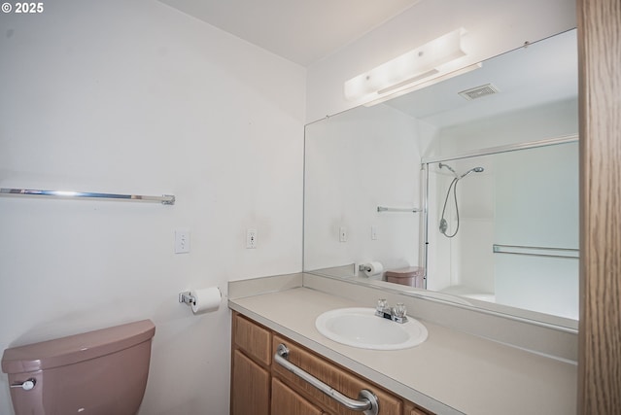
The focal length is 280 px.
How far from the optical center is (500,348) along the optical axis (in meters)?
1.06

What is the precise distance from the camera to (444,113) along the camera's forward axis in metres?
1.38

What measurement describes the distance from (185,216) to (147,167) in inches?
11.6

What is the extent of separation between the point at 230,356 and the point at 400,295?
1020 millimetres

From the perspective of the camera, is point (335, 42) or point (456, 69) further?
point (335, 42)

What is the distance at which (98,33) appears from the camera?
49.5 inches

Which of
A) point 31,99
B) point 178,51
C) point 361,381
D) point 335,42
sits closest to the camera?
point 361,381

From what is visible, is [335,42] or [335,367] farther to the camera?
[335,42]

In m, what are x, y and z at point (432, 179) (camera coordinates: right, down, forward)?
(0.62, -0.14, 1.42)

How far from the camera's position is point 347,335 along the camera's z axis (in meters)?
1.37

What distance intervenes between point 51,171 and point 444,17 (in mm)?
1825

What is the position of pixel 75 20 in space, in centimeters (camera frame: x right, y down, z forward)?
(-100, -79, 120)

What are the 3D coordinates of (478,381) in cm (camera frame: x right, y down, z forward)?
(49, 51, 83)

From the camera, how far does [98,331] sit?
3.92 feet

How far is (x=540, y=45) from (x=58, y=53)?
1.90 meters

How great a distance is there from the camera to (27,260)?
109 cm

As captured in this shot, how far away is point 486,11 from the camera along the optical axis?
1175 mm

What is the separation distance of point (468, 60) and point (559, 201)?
683 millimetres

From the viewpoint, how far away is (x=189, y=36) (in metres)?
1.51

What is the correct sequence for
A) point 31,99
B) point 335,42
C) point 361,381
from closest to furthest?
1. point 361,381
2. point 31,99
3. point 335,42

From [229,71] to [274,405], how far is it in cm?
176

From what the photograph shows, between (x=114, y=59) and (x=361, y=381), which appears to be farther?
(x=114, y=59)

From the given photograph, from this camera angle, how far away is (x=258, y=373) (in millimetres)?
1377
